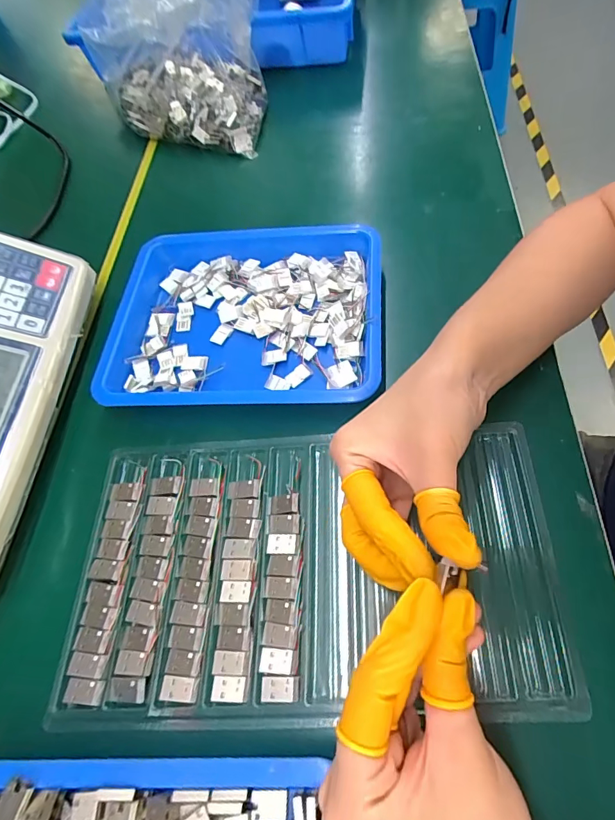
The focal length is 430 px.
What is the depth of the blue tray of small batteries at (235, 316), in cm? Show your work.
Edges: (114, 318), (381, 314)
Physical size ~ 21.8 cm
Size in pixels = sqrt((381 - 114)**2 + (318 - 314)**2) = 267 px
Distance = focal length * physical size / size in pixels = 430 * 21.8 / 267 = 35.1 cm
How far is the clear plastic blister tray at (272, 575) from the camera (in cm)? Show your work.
Edges: (47, 706), (588, 693)
Physical size ~ 33.6 cm
Size in pixels = sqrt((588 - 47)**2 + (706 - 693)**2) = 541 px
Distance = focal length * physical size / size in pixels = 430 * 33.6 / 541 = 26.7 cm
